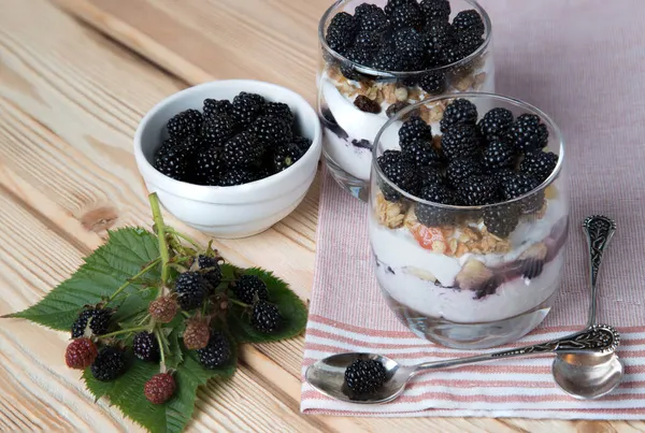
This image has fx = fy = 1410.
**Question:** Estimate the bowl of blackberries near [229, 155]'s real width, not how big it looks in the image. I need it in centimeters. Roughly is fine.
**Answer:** around 9 centimeters

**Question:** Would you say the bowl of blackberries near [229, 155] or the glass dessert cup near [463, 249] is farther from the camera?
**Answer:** the bowl of blackberries

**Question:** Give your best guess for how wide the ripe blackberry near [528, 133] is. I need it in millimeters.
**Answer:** around 17 millimeters

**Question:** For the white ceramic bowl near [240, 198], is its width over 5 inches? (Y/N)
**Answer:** N

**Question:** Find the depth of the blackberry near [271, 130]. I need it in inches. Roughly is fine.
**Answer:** around 26 inches

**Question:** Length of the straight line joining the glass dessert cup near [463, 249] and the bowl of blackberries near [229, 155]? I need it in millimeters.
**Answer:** around 141 millimeters

